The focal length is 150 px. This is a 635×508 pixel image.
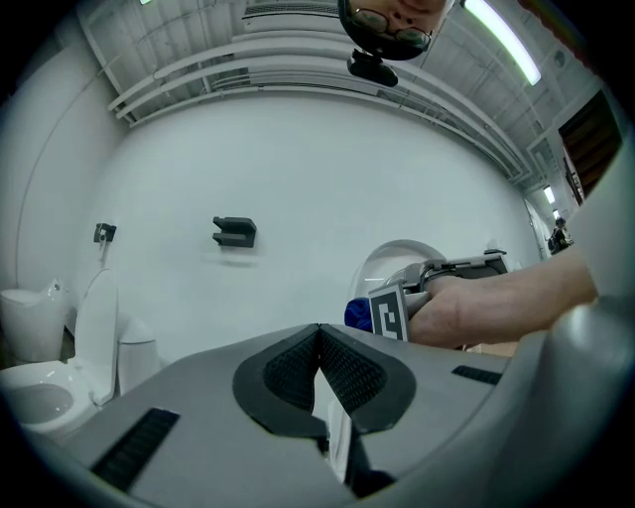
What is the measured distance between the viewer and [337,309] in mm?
622

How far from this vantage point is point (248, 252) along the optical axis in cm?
64.5

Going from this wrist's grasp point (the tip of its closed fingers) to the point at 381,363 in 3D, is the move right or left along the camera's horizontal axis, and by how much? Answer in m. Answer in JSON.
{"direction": "right", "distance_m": 0.022}

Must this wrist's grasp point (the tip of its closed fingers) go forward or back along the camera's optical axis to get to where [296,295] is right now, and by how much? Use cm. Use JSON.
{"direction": "forward", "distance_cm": 50.9}

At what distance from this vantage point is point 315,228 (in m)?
0.704

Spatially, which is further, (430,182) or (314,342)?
(430,182)

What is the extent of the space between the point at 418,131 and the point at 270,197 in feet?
5.525

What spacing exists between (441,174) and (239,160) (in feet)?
5.086

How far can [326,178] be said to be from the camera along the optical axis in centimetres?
79.3

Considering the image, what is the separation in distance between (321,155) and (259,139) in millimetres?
452

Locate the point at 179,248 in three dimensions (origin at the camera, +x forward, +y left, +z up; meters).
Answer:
(0.608, 0.711, 0.021)

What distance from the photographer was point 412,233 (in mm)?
766

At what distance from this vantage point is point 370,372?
0.193ft

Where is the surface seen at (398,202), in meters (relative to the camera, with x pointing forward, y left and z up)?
(0.809, -0.486, 0.299)

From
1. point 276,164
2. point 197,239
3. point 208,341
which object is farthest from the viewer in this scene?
point 276,164

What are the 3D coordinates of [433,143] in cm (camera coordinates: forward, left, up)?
(110.7, -119.9, 113.5)

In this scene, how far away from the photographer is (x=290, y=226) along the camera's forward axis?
2.276 ft

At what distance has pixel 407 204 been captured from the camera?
0.815m

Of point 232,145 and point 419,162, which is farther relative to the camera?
point 419,162

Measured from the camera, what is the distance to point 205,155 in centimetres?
77.1

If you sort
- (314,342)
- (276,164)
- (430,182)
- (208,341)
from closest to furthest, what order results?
(314,342)
(208,341)
(276,164)
(430,182)

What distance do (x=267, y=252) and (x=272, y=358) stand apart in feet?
2.056

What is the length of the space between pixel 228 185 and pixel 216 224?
0.285m

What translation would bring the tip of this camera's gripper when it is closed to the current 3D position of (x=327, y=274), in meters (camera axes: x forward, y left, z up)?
(0.546, -0.039, -0.043)

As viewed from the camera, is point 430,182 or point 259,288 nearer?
point 259,288

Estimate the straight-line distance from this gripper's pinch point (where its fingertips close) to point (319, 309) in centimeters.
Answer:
53.8

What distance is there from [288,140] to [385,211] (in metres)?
0.783
